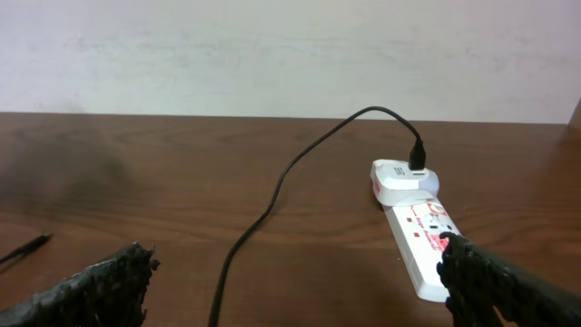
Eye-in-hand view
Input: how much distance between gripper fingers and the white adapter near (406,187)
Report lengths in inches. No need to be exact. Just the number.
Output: 11
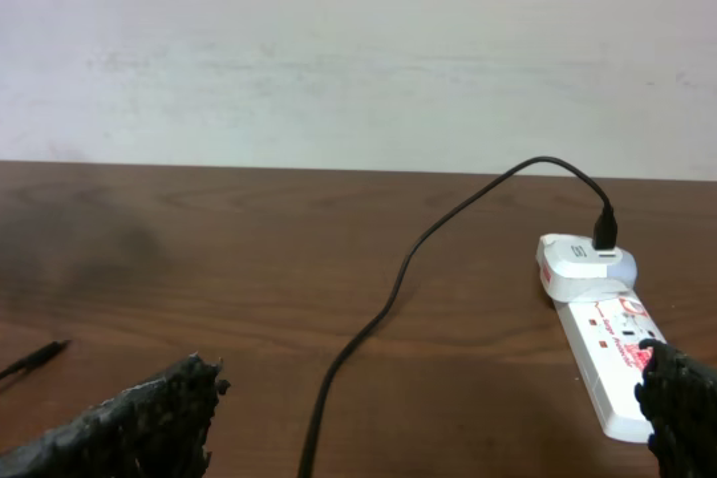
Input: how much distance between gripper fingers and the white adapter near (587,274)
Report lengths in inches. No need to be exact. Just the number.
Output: 11
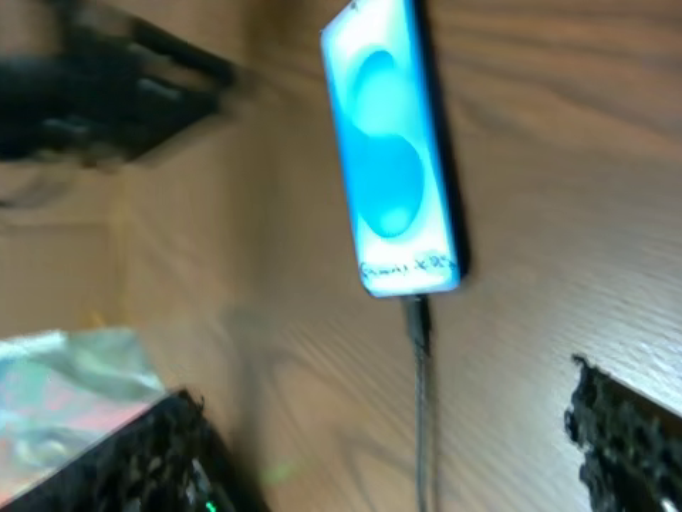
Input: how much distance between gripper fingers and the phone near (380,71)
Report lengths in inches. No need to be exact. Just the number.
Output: 7
